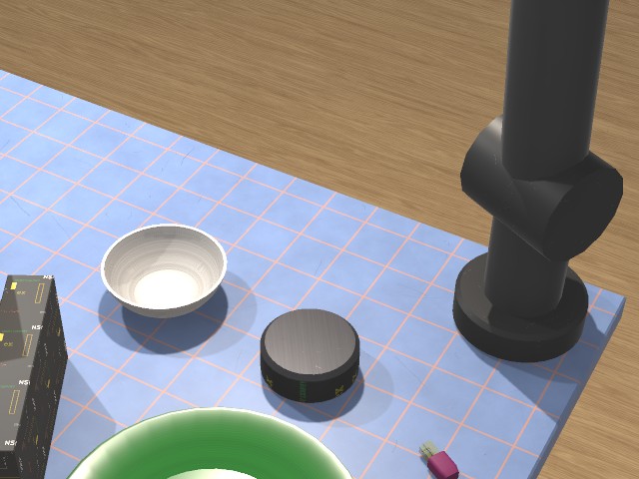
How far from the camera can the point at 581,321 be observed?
107.3 cm

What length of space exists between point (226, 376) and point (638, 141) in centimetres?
196.3

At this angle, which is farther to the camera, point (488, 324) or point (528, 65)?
point (488, 324)

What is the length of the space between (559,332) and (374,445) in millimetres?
191

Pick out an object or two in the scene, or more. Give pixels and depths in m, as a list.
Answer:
- bowl (164,269): 1.151 m

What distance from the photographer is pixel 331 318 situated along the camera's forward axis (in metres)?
1.064

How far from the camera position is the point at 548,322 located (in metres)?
1.065

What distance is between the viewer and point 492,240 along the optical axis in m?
1.047

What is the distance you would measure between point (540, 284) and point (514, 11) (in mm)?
262

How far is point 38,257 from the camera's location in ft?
3.829

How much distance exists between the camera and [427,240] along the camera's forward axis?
1.194m

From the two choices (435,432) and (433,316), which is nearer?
(435,432)

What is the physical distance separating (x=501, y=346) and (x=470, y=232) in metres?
1.517

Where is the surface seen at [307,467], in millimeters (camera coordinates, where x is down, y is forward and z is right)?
(180, 971, -10)

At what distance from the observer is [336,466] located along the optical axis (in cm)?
96.6

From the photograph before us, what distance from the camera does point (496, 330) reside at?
1.059 m

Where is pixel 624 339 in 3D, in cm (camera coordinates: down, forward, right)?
(19.1, 234.4, 58.0)

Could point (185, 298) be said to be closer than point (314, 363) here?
No
